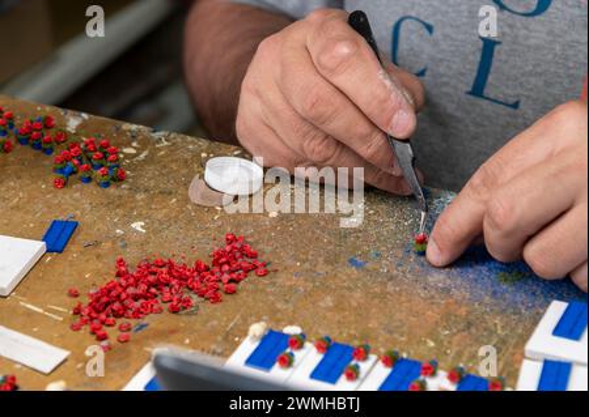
Lengthwise, the craft tool at 393,141 comes in at around 116 millimetres.
The craft tool at 393,141 has a depth from the camera of 669 millimetres.
The actual distance between the white wall piece at 275,369 and the craft tool at 393,141 is close to 147 millimetres.
